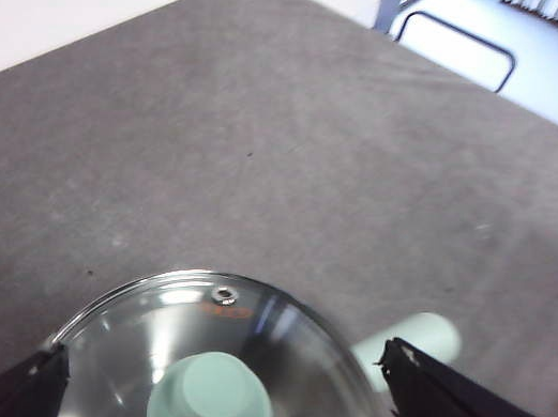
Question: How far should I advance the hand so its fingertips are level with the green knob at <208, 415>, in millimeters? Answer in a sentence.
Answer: Along the gripper's pointing direction, the green knob at <208, 415> lies ahead of the fingertips by 35 mm.

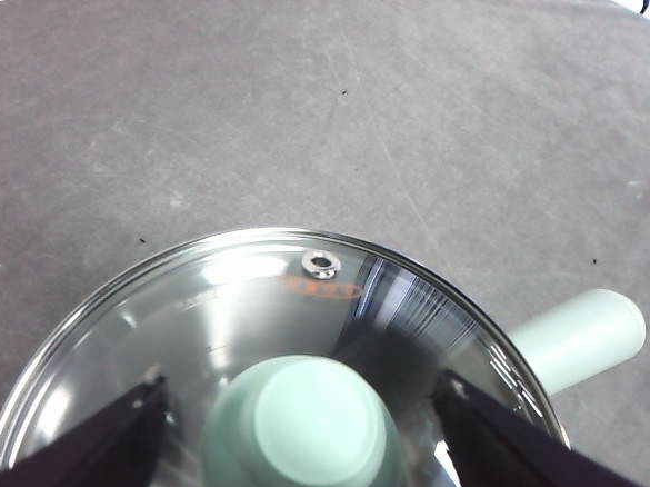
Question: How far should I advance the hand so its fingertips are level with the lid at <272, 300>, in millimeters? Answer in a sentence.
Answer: Along the gripper's pointing direction, the lid at <272, 300> lies ahead of the fingertips by 44 mm.

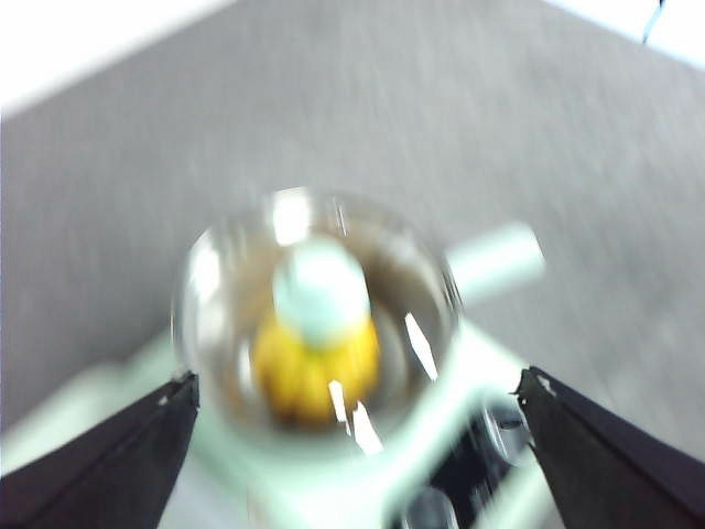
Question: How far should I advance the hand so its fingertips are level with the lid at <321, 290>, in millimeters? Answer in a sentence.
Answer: Along the gripper's pointing direction, the lid at <321, 290> lies ahead of the fingertips by 115 mm.

